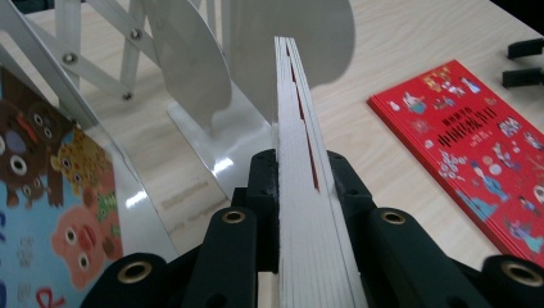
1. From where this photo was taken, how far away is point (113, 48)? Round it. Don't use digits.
Thirty-four centimetres
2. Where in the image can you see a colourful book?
(45, 212)
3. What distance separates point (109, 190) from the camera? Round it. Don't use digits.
Twenty-four centimetres
